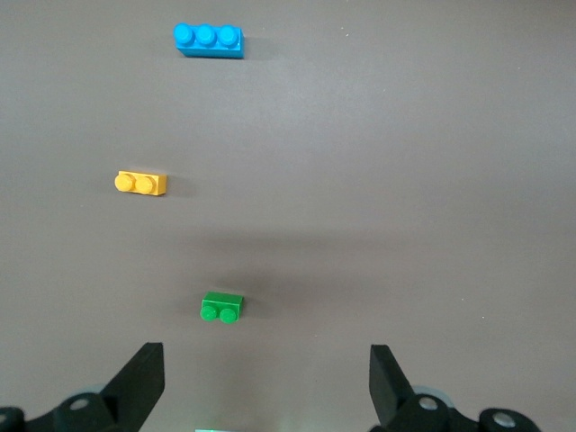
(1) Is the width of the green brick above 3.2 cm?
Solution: Yes.
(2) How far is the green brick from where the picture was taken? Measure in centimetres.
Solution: Approx. 58.0 cm.
